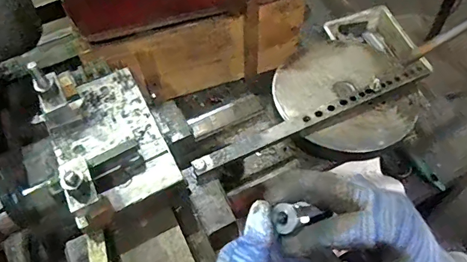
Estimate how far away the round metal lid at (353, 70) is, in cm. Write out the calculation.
Edge pixels: (272, 96), (422, 96)
True size ≈ 20.0 cm
Size in pixels = 422 - 272 = 150 px
Focal length ≈ 410 px
Distance = focal length * true size / size in pixels = 410 * 20.0 / 150 = 54.7 cm
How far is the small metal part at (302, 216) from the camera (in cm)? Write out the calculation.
Edge pixels: (278, 234), (331, 211)
True size ≈ 4.1 cm
Size in pixels = sqrt((331 - 278)^2 + (234 - 211)^2) = 58 px
Distance = focal length * true size / size in pixels = 410 * 4.1 / 58 = 29.0 cm
